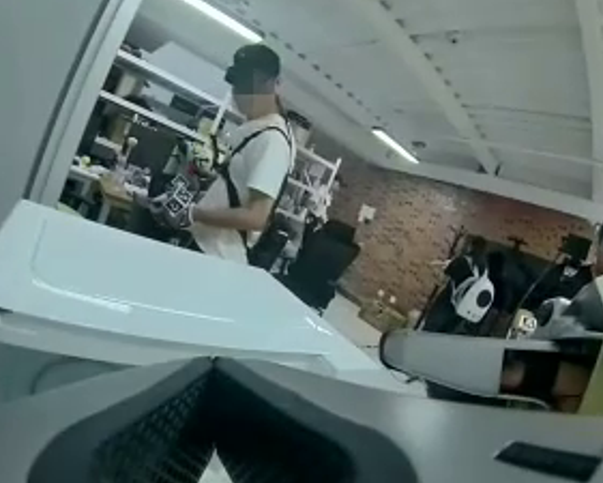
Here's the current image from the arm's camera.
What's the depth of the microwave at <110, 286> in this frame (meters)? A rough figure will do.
0.3 meters.
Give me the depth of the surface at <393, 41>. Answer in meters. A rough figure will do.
2.6 meters.
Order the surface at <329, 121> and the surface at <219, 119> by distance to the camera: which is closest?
The surface at <219, 119>.
